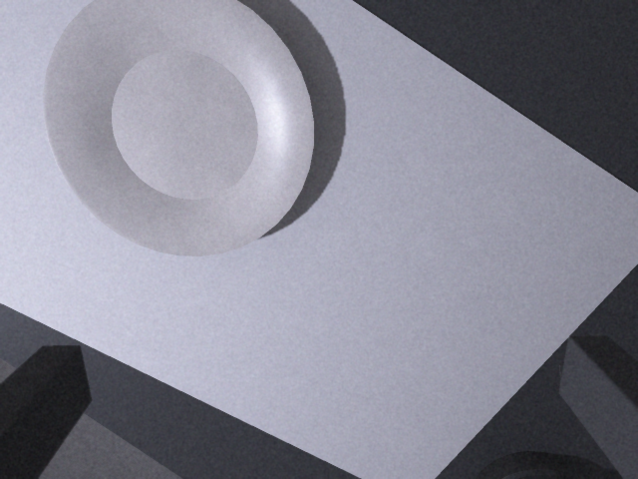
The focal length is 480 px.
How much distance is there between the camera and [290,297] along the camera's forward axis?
0.348 metres

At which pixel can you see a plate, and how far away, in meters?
(178,122), 0.301 meters

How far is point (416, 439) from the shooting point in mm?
392

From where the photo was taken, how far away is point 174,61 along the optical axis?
28.7 centimetres

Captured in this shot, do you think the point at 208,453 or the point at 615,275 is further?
the point at 208,453

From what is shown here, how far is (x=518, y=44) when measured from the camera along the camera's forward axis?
0.282 m

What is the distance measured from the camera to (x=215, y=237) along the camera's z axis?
0.317 m

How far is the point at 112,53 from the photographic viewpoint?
28.2cm

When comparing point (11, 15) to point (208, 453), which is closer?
point (11, 15)

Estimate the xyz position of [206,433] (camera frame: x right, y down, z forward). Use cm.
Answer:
(-9.3, 16.1, 39.8)

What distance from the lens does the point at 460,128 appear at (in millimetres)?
300

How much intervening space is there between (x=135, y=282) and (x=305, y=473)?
0.218 m

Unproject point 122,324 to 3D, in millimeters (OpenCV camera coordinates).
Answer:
(-148, 64, 361)

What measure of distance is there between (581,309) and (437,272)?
4.28 inches

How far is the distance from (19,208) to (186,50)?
16.3 centimetres

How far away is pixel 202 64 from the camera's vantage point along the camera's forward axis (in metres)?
0.288

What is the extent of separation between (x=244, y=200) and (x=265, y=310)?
0.290ft

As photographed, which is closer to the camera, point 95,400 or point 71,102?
point 71,102
